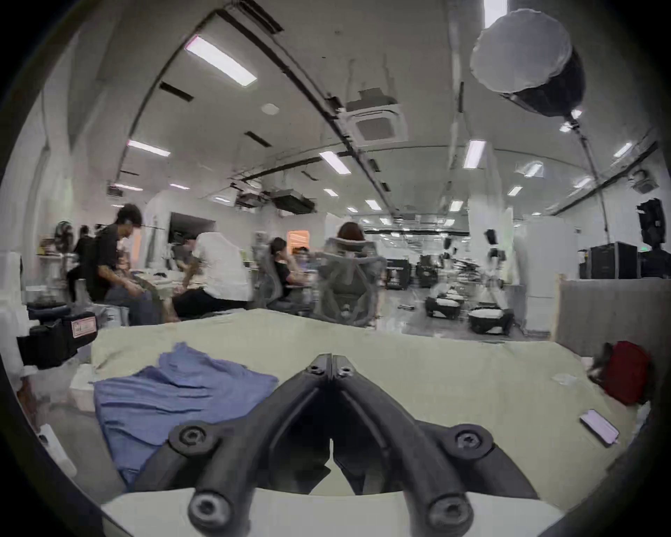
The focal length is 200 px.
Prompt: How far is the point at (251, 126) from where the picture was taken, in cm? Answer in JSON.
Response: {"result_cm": 435}

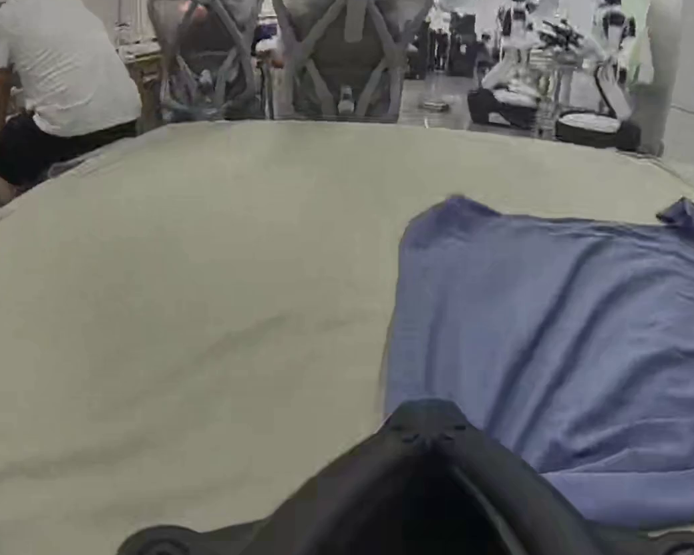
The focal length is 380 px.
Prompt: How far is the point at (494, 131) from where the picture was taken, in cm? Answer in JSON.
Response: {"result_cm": 319}

